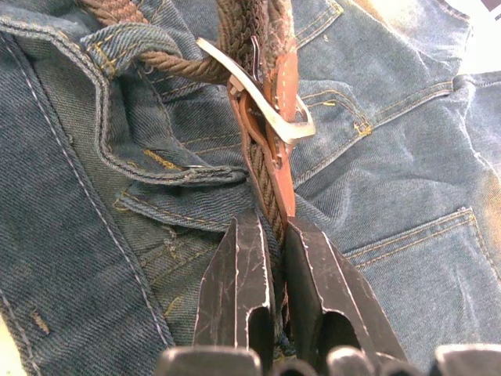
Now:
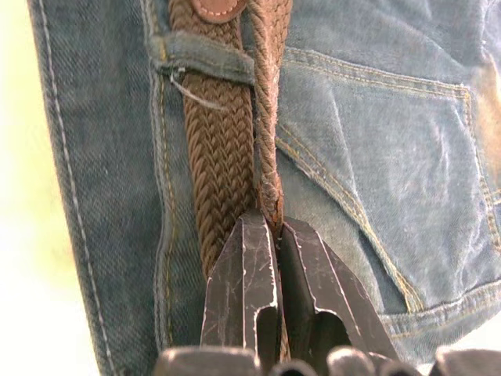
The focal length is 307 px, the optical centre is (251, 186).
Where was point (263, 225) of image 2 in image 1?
on the gripper
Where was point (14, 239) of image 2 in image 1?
out of view
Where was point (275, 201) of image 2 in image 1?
moved
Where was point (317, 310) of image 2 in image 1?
on the gripper
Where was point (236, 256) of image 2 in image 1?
on the gripper
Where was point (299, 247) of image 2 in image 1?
on the gripper
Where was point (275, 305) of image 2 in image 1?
on the gripper
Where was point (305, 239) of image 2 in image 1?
on the gripper
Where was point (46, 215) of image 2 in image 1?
out of view
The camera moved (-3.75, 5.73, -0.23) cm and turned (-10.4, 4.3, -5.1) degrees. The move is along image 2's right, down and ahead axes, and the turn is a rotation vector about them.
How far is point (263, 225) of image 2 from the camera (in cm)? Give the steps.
In image 1: it moves with the camera, so can't triangulate
Estimated depth ≈ 8.1 cm
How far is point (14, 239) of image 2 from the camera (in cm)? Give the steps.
In image 1: out of view, so can't triangulate
Estimated depth ≈ 8.5 cm
